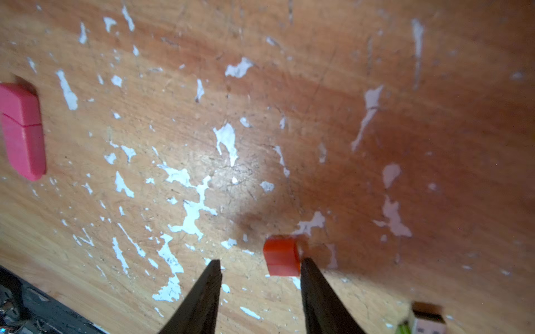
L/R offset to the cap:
1.0 cm to the right
